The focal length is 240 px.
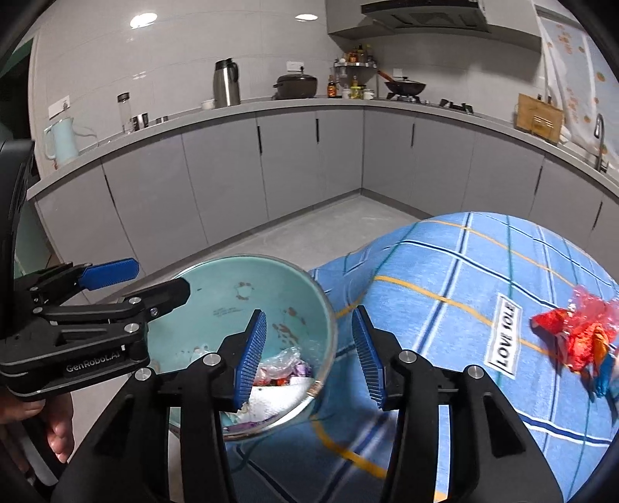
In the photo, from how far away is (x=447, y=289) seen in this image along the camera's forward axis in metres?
0.20

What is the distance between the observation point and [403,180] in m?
1.50

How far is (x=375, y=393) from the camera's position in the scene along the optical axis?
0.240ft

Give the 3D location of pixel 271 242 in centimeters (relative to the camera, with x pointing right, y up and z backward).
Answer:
(-20.1, 6.5, -139.2)

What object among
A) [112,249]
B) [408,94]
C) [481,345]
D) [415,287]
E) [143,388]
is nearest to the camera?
[143,388]

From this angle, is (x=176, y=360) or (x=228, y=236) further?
(x=228, y=236)

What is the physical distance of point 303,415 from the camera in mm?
148

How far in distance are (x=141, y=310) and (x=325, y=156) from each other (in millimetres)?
1523

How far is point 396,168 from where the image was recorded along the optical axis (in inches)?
59.08

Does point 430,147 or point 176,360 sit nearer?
point 176,360

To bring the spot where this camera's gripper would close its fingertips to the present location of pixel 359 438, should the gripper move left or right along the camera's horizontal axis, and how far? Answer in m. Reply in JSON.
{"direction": "right", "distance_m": 0.030}

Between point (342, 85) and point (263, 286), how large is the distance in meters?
2.21

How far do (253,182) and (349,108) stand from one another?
83.9 centimetres

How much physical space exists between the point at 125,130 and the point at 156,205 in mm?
428

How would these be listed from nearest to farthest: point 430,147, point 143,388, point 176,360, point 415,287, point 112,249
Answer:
point 143,388 → point 415,287 → point 176,360 → point 112,249 → point 430,147

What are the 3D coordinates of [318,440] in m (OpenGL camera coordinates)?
(0.008, -0.119, -0.118)

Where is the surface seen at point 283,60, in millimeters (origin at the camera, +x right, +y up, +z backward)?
(-181, 1533, -1434)

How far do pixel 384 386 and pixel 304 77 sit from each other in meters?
1.70

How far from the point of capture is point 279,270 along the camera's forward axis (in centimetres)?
28.7

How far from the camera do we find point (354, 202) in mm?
1772

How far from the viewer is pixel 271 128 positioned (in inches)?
44.80

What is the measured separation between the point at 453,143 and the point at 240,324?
1.41m

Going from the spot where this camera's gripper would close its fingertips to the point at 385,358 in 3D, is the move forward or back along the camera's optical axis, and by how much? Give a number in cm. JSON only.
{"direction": "back", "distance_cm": 5.1}

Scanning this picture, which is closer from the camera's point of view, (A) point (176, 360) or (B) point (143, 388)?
(B) point (143, 388)

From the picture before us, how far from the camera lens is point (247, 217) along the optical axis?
4.372 feet

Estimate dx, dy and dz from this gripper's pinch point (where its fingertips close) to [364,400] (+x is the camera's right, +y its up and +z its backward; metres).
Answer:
(0.036, -0.057, 0.000)

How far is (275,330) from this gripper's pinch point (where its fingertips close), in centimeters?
24.7
